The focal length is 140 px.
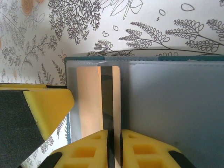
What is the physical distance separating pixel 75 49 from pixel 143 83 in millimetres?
84

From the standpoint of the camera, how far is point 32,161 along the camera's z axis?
0.267 m

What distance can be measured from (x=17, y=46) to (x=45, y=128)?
0.210 metres

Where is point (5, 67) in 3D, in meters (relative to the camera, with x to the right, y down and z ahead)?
(-0.233, -0.034, 0.294)

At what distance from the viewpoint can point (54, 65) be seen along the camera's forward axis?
164mm

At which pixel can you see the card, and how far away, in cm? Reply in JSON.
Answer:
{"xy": [89, 98], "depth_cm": 11.6}

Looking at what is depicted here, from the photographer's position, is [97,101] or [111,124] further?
[97,101]

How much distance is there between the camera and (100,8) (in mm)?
108

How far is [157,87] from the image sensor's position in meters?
0.075

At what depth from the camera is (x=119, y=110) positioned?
85mm

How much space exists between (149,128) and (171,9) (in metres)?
0.069

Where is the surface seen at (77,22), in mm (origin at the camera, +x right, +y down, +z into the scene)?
(-33, -57, 127)

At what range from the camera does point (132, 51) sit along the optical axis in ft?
0.312

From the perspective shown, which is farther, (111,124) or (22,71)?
(22,71)

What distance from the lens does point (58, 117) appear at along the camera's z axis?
102 millimetres

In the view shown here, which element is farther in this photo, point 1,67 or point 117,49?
point 1,67

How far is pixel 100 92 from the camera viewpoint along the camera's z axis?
3.63 inches

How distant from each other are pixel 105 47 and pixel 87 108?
54 millimetres
